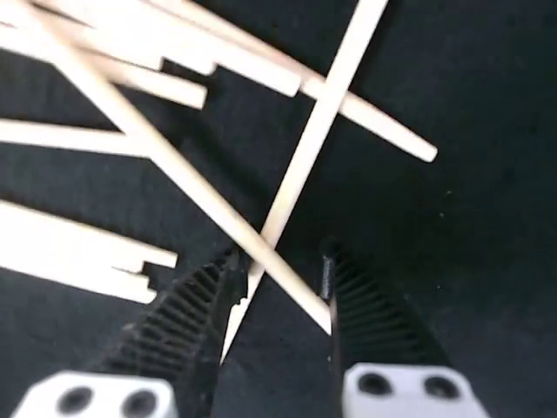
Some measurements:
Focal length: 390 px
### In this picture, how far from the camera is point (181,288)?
107 mm

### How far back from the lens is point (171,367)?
85 mm

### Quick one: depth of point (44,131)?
116 mm

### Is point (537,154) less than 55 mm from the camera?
no

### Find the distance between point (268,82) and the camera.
103 mm

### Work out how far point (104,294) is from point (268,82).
93 mm

